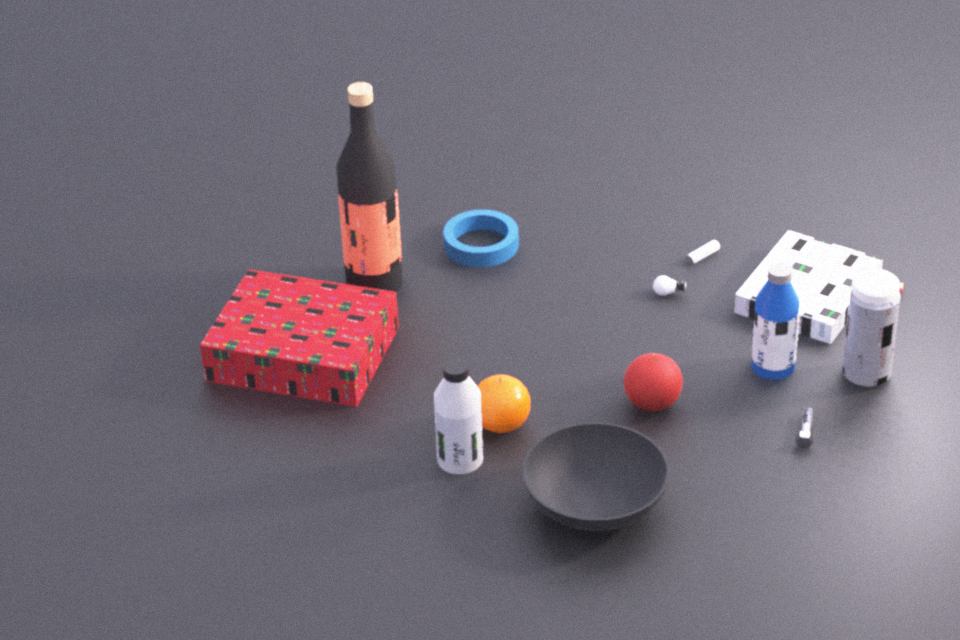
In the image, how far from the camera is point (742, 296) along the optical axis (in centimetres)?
270.5

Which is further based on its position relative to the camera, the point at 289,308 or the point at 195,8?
the point at 195,8

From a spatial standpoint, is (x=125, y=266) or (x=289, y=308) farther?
(x=125, y=266)

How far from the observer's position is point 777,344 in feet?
8.477

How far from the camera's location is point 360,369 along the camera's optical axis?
259.0cm

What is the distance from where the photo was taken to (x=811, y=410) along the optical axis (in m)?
2.548

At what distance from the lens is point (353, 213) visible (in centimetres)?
269.6

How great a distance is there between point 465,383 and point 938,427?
1.912ft

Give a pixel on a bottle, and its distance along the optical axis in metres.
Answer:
(368,201), 2.680 metres

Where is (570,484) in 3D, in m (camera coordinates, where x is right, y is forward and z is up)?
(0.106, 2.468, -0.193)

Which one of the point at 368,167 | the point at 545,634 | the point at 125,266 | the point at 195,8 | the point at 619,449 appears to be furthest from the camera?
the point at 195,8

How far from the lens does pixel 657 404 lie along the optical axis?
2.545m

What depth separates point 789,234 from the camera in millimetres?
2810

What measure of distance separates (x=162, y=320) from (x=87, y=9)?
34.29 inches

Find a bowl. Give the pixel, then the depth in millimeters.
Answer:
(595,475), 2479 millimeters

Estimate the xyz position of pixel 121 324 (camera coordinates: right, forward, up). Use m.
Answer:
(-0.469, 2.748, -0.006)

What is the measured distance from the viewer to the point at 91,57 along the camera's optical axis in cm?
330.1

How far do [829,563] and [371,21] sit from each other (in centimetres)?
137.9

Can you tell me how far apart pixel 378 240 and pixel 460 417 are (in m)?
0.368
